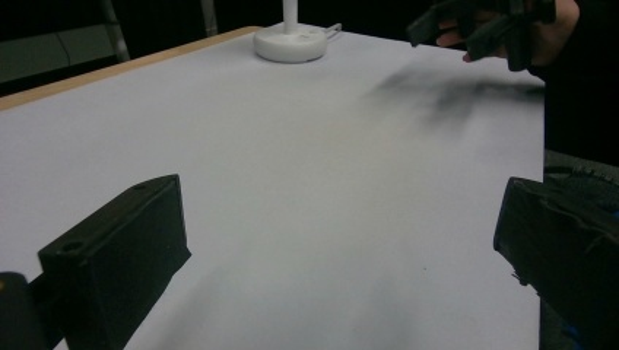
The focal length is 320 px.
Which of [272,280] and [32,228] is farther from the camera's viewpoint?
[32,228]

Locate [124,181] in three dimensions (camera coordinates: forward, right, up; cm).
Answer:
(25.0, -14.7, -0.5)

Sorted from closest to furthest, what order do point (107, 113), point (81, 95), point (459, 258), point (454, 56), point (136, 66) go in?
point (459, 258) < point (107, 113) < point (81, 95) < point (136, 66) < point (454, 56)

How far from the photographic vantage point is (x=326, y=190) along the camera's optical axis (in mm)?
248

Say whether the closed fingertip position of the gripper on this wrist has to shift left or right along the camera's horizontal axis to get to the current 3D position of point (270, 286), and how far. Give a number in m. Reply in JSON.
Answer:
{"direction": "left", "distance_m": 0.032}

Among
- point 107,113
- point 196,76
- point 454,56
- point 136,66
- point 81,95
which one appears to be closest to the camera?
point 107,113

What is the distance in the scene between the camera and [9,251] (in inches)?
7.61

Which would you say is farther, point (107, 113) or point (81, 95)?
point (81, 95)

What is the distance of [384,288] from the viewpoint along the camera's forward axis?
0.18m

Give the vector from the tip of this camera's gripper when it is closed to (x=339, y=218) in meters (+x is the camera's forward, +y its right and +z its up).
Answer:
(0.111, 0.011, -0.023)

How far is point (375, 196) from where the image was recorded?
24.4 cm

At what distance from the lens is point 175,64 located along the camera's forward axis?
0.47 meters

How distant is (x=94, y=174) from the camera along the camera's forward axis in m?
0.26

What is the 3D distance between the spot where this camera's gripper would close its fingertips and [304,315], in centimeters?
8.6

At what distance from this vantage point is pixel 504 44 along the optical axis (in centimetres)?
35.5

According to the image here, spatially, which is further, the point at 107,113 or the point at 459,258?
the point at 107,113

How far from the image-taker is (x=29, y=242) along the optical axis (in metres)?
0.20

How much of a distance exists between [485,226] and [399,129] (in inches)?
5.50

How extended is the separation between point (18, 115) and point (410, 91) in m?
0.45

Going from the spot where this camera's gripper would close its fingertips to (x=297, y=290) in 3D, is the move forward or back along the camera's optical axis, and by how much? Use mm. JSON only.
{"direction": "forward", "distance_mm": 64}

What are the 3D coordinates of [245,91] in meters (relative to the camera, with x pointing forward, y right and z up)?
(0.394, -0.079, 0.105)

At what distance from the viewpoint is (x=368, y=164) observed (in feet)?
0.91

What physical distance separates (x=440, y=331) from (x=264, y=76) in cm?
37.4

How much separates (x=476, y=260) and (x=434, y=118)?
0.636ft

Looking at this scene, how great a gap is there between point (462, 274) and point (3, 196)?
0.32m

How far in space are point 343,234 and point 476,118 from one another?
23.7 centimetres

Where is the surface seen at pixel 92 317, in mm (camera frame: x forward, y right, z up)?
(61, -42, -27)
